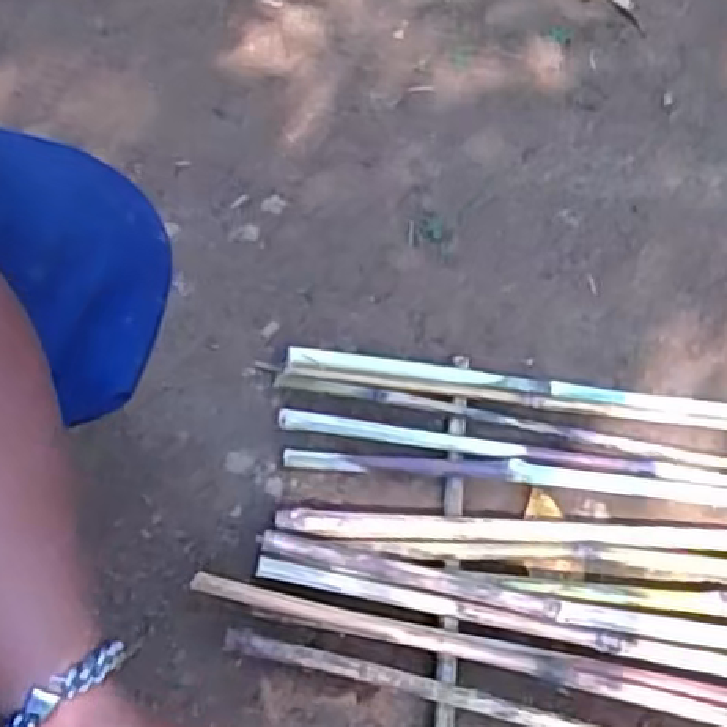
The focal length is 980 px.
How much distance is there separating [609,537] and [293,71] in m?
0.626

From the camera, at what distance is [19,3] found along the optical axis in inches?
46.05

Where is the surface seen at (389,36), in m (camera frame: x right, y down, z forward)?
(0.031, -0.386, 1.140)

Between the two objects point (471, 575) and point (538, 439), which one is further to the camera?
point (538, 439)

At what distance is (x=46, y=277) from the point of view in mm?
550

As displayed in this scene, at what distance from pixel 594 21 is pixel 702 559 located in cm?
69.1

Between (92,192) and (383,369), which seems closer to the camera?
(92,192)

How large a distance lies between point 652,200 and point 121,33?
0.634 metres

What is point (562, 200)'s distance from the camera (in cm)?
101.5

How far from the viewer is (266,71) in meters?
1.100

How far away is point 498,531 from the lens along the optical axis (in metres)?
0.778

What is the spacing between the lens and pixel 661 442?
0.846m

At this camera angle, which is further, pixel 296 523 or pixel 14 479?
pixel 296 523

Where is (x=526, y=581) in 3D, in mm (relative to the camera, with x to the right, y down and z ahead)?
(123, 164, 755)

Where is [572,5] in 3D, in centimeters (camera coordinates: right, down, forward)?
(25.8, -44.3, 118.9)

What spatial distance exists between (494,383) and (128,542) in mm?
335

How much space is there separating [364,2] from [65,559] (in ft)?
3.064

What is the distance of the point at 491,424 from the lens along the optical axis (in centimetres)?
83.8

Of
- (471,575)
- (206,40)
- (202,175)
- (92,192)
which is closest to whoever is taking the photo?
(92,192)

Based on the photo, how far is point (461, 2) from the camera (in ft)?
3.895

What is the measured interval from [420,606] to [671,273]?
442 millimetres

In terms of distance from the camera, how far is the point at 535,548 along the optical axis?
77.9cm

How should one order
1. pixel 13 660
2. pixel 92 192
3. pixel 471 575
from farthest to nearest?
pixel 471 575
pixel 92 192
pixel 13 660
